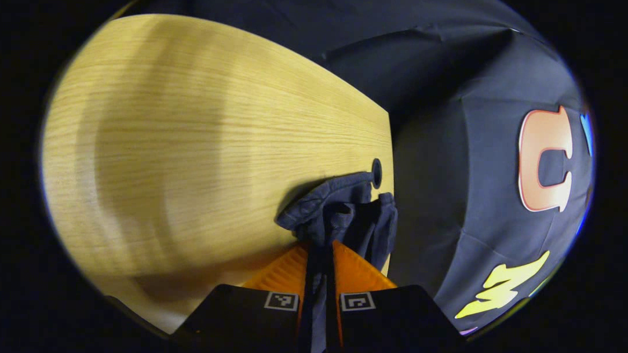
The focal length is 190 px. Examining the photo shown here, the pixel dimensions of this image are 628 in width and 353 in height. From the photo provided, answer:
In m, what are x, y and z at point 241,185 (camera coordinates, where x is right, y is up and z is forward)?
(-0.041, -0.006, 0.098)

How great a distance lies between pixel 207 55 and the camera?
70 millimetres

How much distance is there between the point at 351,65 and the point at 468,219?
529 mm

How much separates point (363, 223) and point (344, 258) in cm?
6.1

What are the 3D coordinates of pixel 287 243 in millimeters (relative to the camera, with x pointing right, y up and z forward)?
(-20, -55, 127)

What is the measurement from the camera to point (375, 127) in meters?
0.301

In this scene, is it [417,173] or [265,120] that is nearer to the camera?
[265,120]

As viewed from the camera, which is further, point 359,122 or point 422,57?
point 422,57

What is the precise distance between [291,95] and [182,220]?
121 mm

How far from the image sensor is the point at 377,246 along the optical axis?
0.534 feet

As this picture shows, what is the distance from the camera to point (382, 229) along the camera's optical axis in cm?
16.4

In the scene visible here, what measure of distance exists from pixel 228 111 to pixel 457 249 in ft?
1.702

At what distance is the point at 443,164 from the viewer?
1.072 feet

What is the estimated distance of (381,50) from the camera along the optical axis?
1.133 feet

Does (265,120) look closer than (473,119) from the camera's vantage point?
Yes

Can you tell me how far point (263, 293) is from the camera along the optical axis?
6.5 centimetres

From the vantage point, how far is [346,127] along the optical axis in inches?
8.11

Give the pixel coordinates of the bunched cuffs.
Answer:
[342,213]
